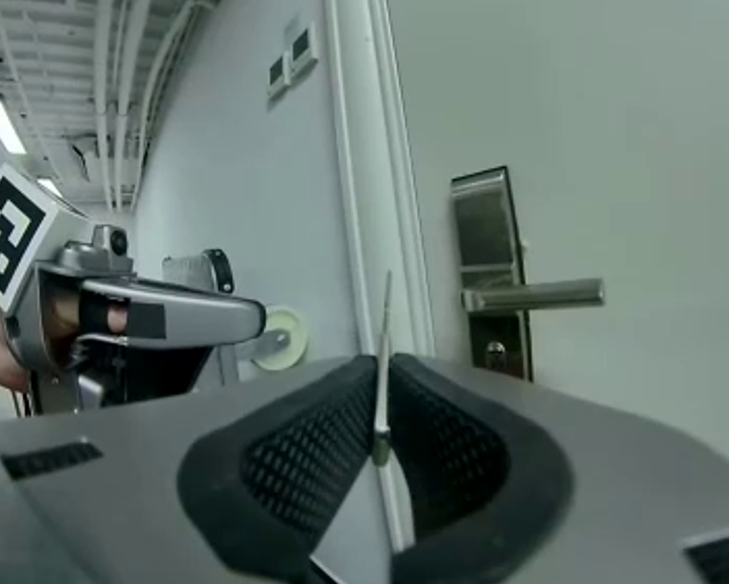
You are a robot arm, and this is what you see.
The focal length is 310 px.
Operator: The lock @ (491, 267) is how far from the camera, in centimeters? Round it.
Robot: Close to 32 centimeters.
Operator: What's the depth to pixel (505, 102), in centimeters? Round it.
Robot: Roughly 27 centimeters from the viewpoint.
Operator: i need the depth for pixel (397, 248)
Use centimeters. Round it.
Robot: Somewhere near 42 centimeters.
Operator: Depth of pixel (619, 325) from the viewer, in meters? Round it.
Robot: Roughly 0.24 meters.
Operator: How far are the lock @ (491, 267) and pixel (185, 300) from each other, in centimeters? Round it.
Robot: Roughly 28 centimeters in a straight line.
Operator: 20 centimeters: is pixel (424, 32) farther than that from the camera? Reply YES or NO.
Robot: YES
